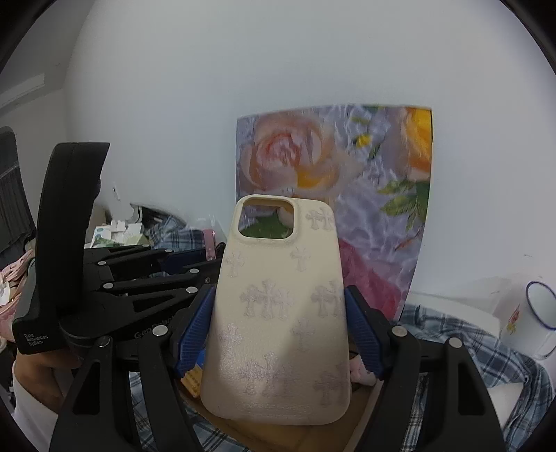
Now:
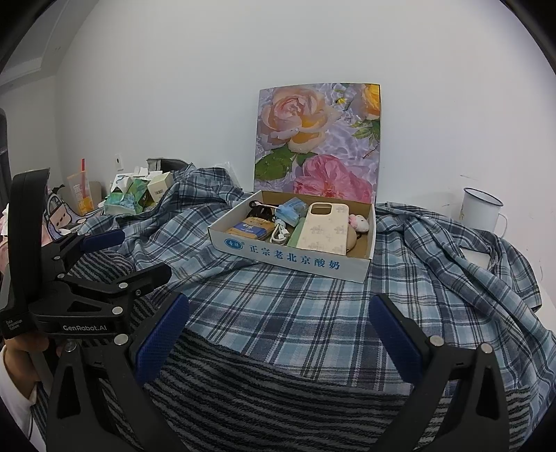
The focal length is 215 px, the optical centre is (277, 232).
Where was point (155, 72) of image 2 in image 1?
[130, 96]
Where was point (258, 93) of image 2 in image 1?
[236, 124]
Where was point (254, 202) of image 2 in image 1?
hidden
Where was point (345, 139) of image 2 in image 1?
[368, 215]
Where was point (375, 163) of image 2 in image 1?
[412, 259]
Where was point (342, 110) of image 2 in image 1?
[365, 160]
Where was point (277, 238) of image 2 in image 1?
hidden
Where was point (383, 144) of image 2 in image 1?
[429, 212]
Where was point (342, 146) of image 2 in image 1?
[362, 227]
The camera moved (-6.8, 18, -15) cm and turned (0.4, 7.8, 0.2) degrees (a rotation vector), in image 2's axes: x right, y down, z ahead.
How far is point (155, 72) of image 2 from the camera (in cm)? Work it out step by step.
Same point in image 1: (130, 96)
Lens distortion: too large to triangulate
Depth by eye ≈ 55.6 cm
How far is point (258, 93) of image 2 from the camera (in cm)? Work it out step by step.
Same point in image 1: (236, 124)
Lens distortion: too large to triangulate
Depth by eye ≈ 48.2 cm
